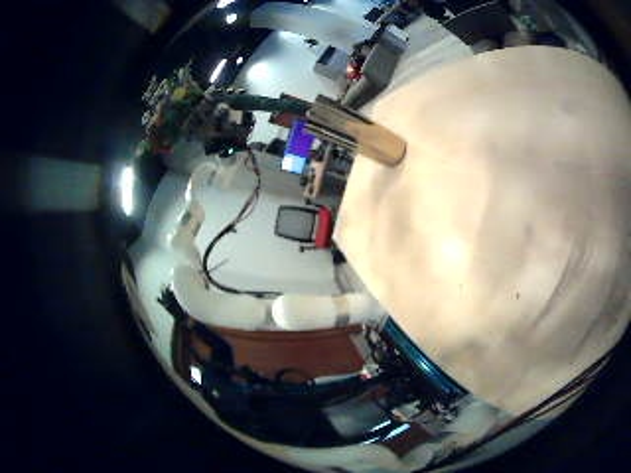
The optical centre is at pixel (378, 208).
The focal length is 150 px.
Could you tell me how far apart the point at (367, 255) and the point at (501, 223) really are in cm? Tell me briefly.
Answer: Just about 38.0 cm.
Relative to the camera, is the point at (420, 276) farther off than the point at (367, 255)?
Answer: No.
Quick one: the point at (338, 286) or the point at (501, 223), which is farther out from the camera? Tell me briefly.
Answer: The point at (338, 286) sits farther back.
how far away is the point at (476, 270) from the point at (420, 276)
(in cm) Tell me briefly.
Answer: Roughly 11.9 cm.
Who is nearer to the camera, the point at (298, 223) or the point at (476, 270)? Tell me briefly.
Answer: Should be the point at (476, 270).
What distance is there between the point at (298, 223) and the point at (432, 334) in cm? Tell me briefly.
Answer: That's roughly 181.4 cm.
